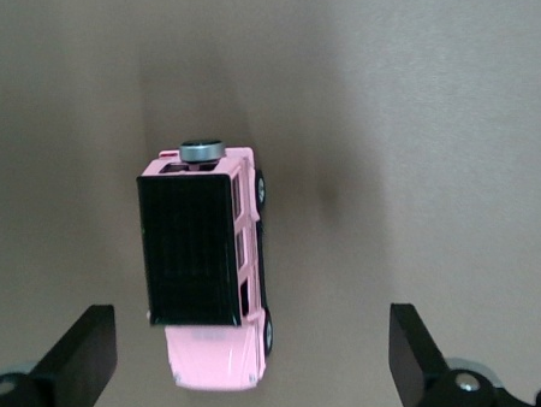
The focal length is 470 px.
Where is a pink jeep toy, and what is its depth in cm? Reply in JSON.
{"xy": [202, 192], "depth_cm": 19.5}
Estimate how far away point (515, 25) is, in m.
0.229
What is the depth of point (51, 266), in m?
0.276
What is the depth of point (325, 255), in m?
0.254
